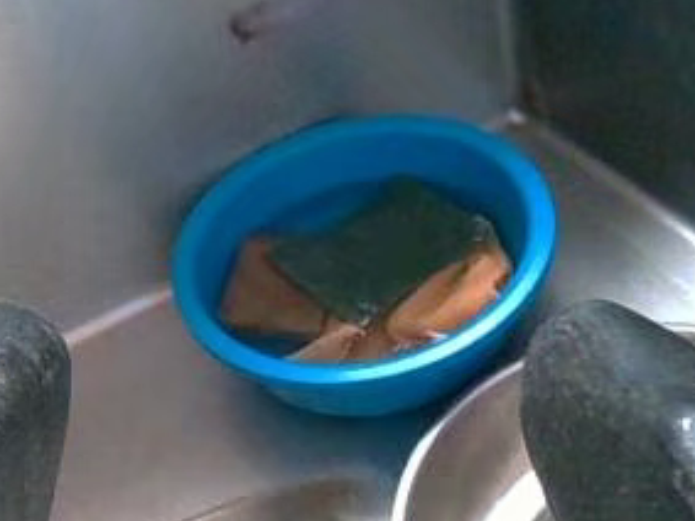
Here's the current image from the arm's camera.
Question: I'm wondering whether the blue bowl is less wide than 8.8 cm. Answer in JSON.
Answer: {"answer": false}

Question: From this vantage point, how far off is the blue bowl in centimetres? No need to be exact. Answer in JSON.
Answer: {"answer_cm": 45}

